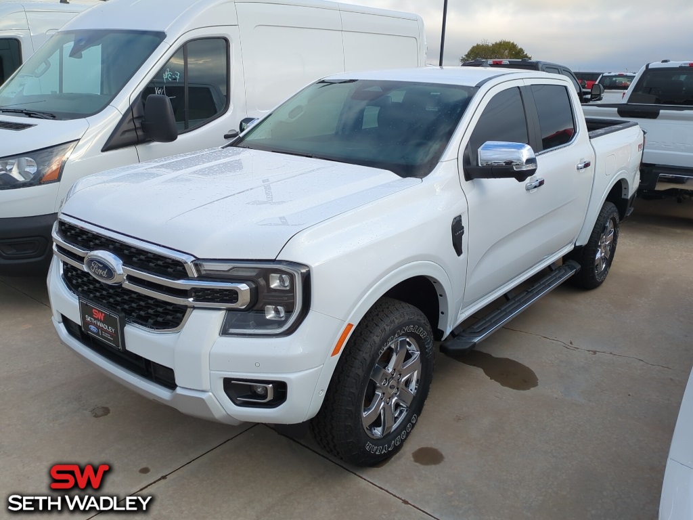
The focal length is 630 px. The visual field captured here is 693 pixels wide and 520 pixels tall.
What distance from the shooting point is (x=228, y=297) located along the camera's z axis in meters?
2.38

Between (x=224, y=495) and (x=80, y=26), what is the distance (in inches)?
188

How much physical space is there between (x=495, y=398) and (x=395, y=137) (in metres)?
1.61

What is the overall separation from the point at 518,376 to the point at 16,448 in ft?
9.25

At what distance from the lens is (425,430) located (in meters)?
3.29

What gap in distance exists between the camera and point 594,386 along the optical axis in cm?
380

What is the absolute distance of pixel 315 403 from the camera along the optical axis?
249 centimetres

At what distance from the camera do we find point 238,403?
2469mm

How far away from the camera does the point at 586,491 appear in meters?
2.86

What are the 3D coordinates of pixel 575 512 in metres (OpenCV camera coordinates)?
(1.00, 1.10, 2.73)

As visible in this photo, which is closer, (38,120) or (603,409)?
(603,409)

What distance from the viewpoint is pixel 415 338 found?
301cm

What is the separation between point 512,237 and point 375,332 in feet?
4.79

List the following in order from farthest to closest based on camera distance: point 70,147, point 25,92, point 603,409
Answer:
1. point 25,92
2. point 70,147
3. point 603,409

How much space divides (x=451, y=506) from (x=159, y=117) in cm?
341

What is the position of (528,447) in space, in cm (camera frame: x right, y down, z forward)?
(92, 95, 316)

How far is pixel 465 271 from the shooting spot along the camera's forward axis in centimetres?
331

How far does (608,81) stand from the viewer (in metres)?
22.7

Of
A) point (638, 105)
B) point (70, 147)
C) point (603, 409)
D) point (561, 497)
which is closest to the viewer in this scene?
point (561, 497)

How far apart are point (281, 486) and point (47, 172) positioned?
2872 millimetres

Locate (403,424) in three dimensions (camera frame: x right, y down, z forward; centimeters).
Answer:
(28, 80, 305)

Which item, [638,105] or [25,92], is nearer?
[25,92]

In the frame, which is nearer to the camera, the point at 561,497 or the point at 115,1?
the point at 561,497
